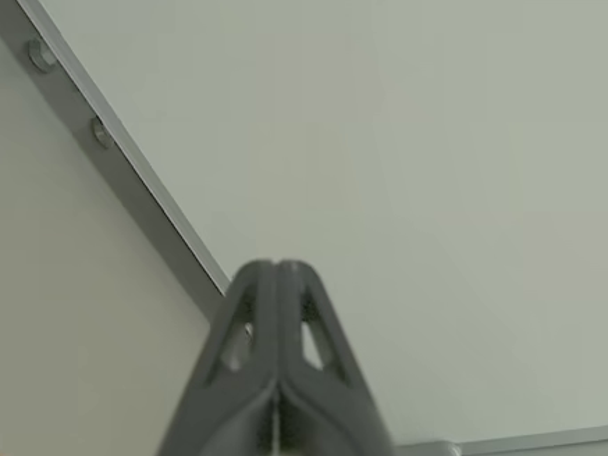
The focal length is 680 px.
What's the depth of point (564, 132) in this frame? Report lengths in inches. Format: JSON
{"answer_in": 24.1}

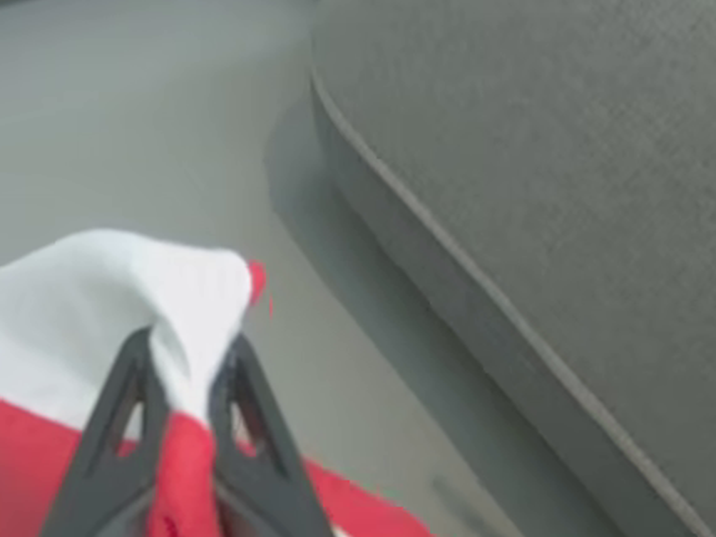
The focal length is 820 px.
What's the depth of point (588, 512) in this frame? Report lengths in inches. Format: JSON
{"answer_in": 20.4}

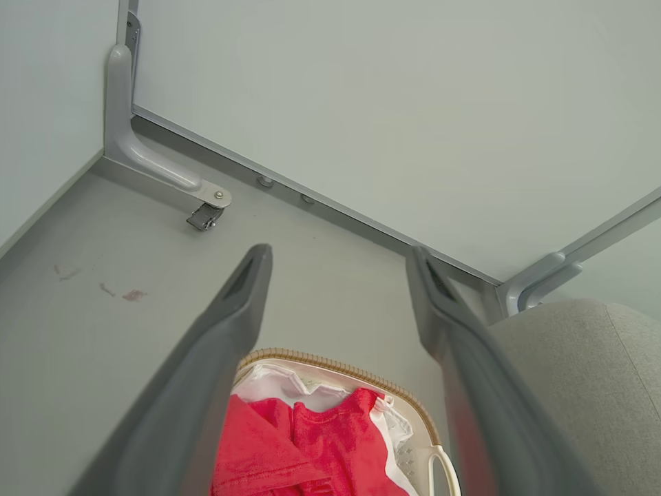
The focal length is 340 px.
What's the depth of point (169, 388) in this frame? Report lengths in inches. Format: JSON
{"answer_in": 2.4}

